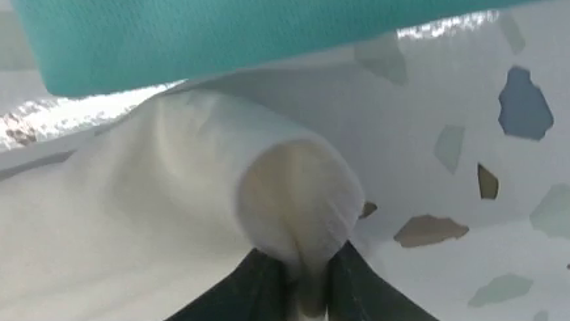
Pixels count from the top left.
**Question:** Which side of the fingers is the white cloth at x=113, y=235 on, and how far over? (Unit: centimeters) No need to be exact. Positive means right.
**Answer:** -5

